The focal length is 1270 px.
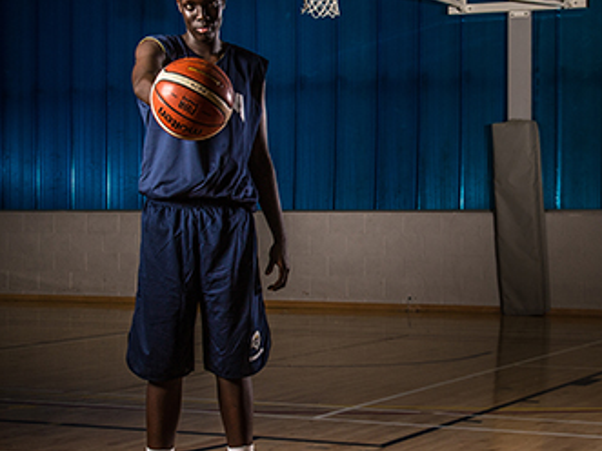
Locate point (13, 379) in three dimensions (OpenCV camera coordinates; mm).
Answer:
(-1851, 991, 8505)

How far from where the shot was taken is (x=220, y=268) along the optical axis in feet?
13.4

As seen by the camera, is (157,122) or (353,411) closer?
(157,122)

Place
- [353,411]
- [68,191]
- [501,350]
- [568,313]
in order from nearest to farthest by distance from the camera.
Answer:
1. [353,411]
2. [501,350]
3. [568,313]
4. [68,191]

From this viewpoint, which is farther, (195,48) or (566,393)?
(566,393)

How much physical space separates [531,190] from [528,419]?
6.55 meters

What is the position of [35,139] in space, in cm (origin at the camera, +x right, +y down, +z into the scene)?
(-330, -109, 1619)

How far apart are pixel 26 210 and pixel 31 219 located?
38 cm

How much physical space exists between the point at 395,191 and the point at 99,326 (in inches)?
145

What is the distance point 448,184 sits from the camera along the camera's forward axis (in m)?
13.9

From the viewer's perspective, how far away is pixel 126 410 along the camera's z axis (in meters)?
7.08

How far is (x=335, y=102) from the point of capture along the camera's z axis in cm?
1442

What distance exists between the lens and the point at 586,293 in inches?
513

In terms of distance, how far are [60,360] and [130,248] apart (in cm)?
572

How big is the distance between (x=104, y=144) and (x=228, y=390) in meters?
11.8

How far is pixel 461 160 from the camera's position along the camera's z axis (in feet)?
45.2

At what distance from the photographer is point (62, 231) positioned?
617 inches

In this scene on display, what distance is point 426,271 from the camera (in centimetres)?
1375

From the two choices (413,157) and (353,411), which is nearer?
(353,411)

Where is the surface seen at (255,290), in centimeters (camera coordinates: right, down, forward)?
(-15, 21, 417)

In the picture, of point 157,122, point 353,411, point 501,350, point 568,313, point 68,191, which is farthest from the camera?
point 68,191

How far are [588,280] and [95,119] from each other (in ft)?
21.0

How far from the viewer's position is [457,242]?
13.6 metres
